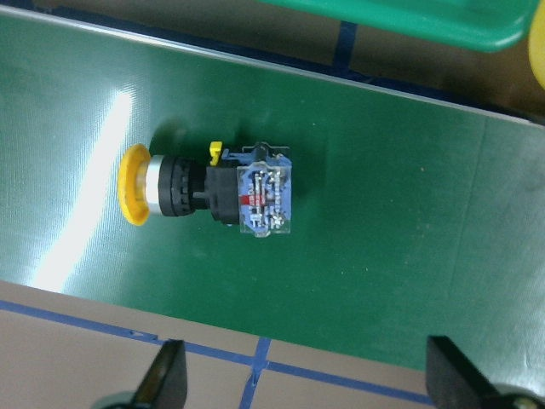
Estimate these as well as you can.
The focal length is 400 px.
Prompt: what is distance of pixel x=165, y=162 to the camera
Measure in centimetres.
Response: About 18.4 centimetres.

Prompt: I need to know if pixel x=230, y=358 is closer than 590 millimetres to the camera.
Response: Yes.

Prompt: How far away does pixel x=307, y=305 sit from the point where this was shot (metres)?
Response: About 0.227 metres.

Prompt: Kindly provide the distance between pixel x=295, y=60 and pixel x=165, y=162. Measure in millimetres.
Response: About 108 millimetres.

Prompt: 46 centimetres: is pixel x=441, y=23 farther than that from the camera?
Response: No.

